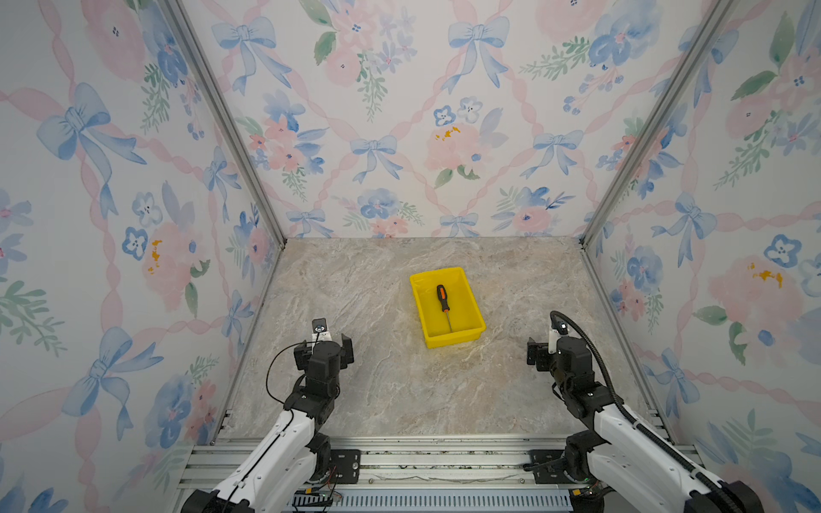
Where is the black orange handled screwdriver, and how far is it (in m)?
(441, 292), 1.038 m
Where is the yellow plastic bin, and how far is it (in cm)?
(467, 322), 99.9 cm
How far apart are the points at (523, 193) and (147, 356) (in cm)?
111.1
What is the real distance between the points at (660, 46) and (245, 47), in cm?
99.8
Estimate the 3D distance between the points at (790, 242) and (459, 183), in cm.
76.6
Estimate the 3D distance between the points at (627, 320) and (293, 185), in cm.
119.0
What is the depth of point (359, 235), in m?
1.25
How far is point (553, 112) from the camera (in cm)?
89.7
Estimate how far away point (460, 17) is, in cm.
73.9
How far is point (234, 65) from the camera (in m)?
0.80
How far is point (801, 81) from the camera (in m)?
0.56
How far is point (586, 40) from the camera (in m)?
0.77
